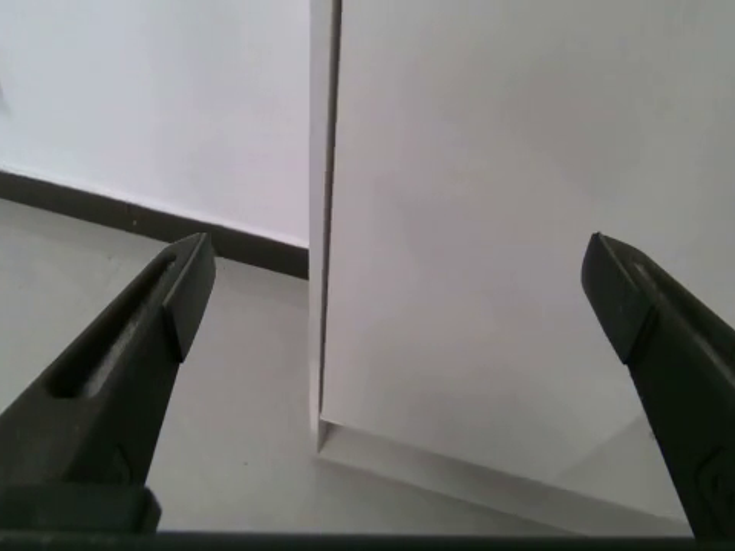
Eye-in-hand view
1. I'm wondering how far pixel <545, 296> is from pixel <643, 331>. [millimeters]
226 millimetres
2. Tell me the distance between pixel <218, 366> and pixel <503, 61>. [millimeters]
654 millimetres
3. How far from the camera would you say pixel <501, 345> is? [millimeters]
373 millimetres
